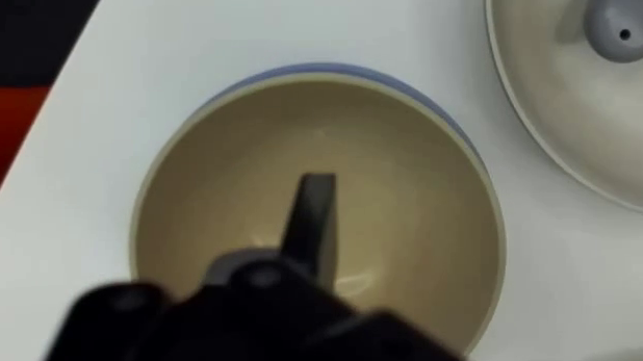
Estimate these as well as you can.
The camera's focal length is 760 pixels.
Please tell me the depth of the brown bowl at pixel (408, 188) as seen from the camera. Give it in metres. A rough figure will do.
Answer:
Somewhere near 0.36 metres.
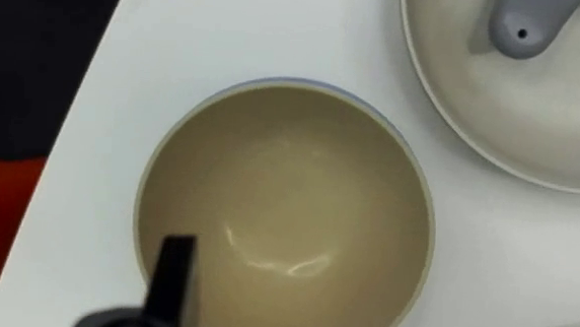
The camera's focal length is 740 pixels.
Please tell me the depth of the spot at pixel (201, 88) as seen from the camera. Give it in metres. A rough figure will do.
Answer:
Somewhere near 0.45 metres.
